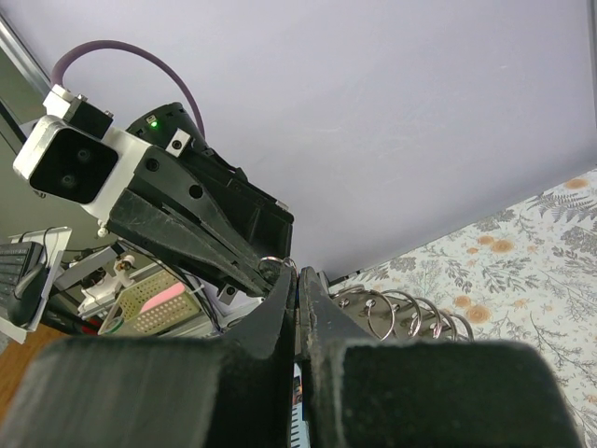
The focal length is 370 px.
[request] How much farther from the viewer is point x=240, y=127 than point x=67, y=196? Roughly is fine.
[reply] 0.54 metres
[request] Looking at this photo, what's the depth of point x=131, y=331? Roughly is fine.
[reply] 0.82 metres
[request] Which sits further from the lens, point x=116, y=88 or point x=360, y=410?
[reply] Point x=116, y=88
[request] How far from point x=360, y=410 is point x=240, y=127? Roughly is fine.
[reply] 0.77 metres
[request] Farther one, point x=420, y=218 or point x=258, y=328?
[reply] Point x=420, y=218
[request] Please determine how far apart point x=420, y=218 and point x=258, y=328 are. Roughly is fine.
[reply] 0.85 metres
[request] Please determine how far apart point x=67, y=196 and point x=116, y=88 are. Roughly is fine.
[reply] 0.59 metres
